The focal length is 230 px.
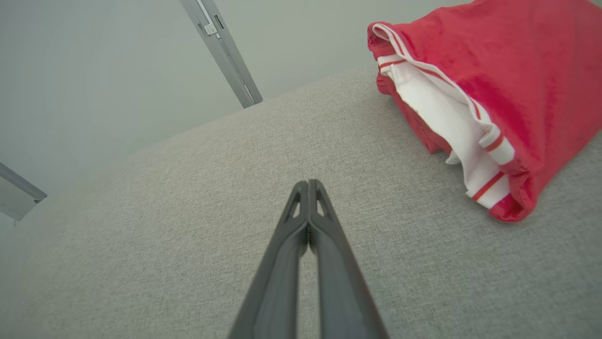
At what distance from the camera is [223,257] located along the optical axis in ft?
0.642

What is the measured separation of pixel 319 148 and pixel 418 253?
13.8 centimetres

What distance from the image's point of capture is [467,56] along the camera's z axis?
0.175m

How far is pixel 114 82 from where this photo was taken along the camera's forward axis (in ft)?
2.250

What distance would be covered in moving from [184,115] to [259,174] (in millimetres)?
650

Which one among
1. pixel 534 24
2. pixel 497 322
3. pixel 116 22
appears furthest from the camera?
pixel 116 22

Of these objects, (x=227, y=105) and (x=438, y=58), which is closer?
(x=438, y=58)

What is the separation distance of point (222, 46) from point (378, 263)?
709mm

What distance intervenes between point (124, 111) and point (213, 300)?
821 millimetres

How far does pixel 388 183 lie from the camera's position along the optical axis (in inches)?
7.52

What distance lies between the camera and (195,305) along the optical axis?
0.177 meters

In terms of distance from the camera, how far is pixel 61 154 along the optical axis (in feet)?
2.726

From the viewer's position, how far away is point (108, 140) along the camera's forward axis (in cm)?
80.8

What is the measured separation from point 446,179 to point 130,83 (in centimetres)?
85.7

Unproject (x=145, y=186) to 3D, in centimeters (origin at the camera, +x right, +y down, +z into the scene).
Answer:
(-22.4, 2.5, 33.1)

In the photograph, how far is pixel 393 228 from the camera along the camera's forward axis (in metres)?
0.166

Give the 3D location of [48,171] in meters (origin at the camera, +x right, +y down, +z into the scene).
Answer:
(-1.000, 0.008, 0.877)

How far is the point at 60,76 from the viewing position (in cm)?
65.8

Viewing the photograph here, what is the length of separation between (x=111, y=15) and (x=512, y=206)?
874mm

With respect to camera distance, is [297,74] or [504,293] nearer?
[504,293]

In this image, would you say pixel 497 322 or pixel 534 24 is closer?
pixel 497 322

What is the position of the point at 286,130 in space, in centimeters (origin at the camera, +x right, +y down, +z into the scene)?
(-1.9, -4.9, 30.1)

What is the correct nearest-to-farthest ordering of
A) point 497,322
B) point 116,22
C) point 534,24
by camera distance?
point 497,322, point 534,24, point 116,22
